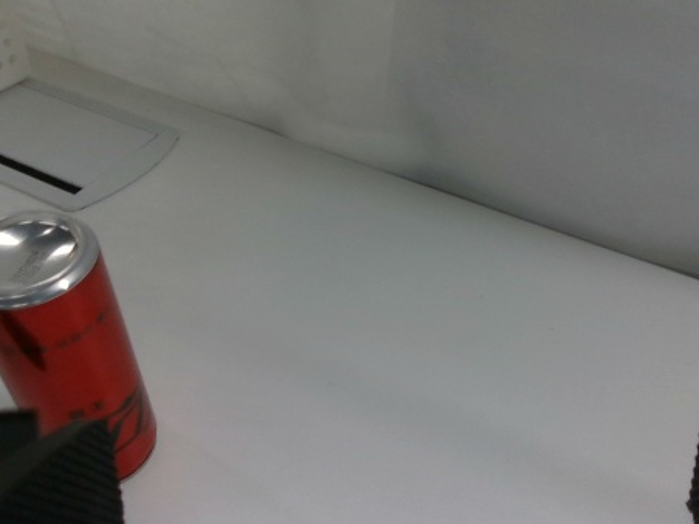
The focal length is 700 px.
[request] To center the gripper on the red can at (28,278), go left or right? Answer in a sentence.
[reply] I'd say left.
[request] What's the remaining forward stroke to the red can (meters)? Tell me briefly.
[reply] Roughly 0.152 m.
